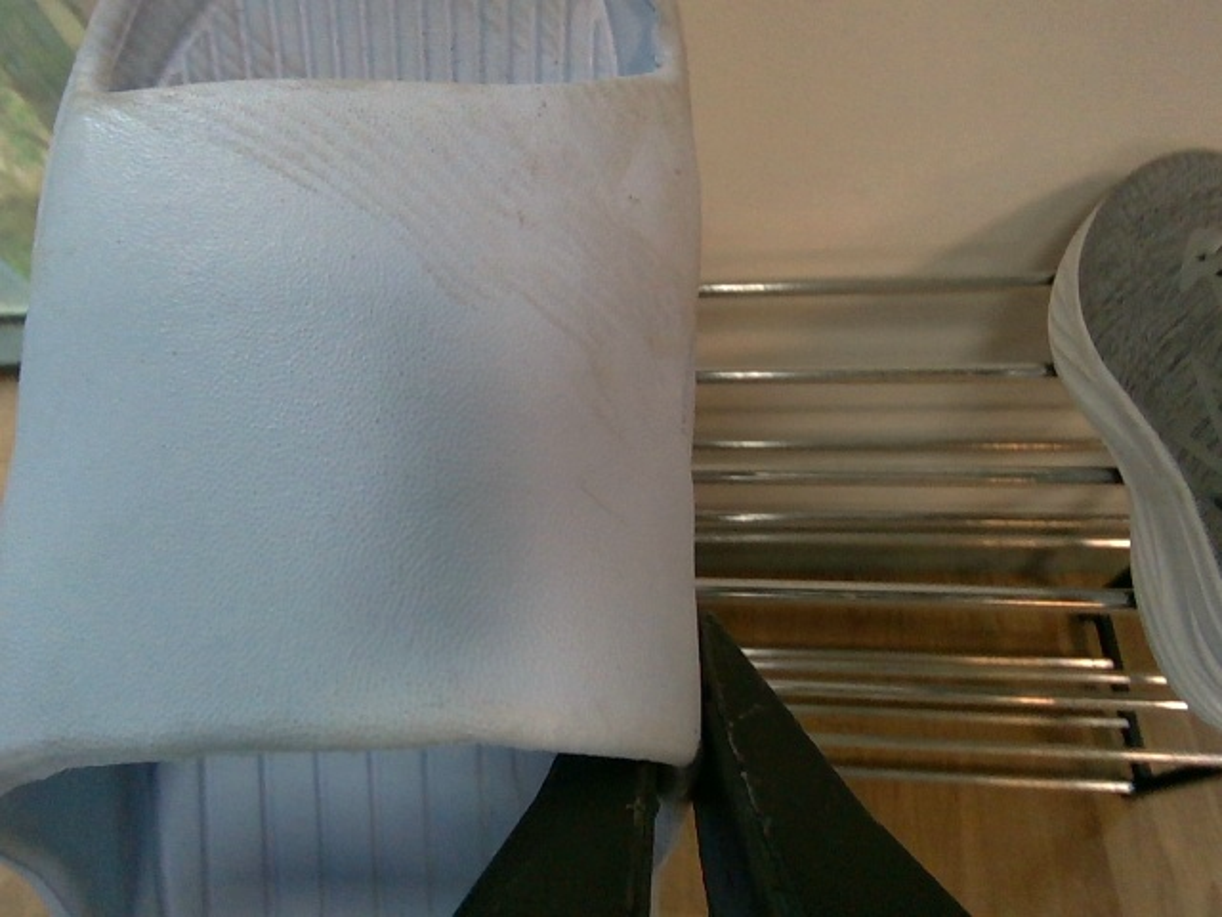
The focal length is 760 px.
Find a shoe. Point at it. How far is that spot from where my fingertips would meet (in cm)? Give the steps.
Where the fingertips would meet: at (671, 638), depth ≈ 10.0 cm
Shoe: at (346, 526), depth ≈ 6.8 cm
Ahead = object depth - fingertip depth = 6.8 - 10.0 = -3.2 cm
Right of the fingertips ≈ -3.2 cm
Down from the fingertips ≈ -1.7 cm
Total distance = √(ahead² + right² + down²) = √((-3.2)² + (-3.2)² + (-1.7)²) = 4.8 cm
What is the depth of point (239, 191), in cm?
7.4
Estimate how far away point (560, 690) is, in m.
0.067
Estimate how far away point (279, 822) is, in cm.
10.8
